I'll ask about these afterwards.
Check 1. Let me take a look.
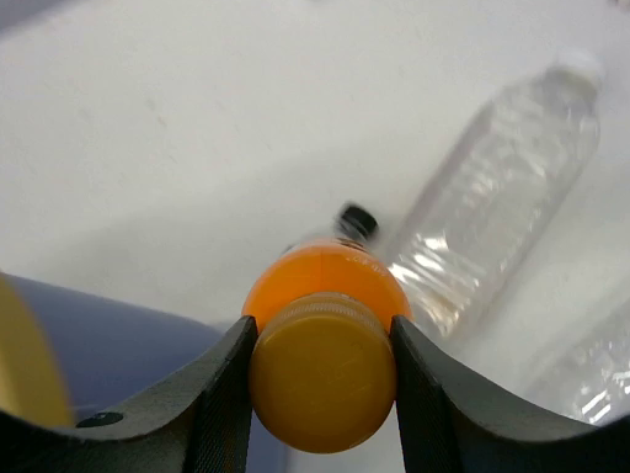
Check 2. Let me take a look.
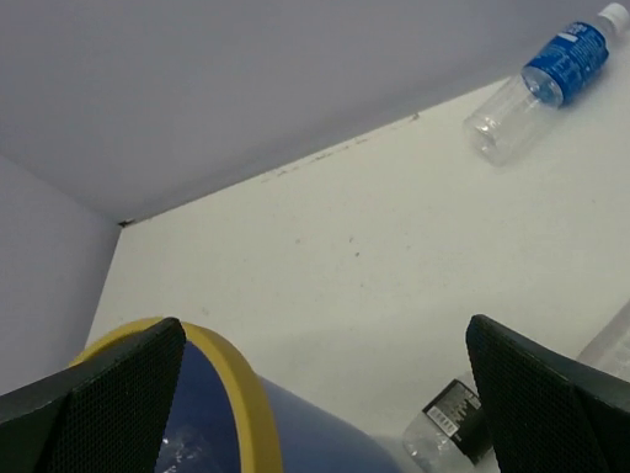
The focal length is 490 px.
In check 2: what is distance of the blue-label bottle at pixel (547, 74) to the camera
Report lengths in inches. 20.3 inches
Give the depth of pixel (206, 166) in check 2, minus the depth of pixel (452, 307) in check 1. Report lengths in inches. 20.3 inches
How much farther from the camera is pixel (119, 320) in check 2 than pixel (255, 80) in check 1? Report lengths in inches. 14.5 inches
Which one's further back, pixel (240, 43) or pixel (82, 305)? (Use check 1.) Pixel (240, 43)
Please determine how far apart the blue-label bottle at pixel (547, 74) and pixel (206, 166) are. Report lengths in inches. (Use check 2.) 22.7 inches
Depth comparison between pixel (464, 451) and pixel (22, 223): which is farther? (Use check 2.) Pixel (22, 223)
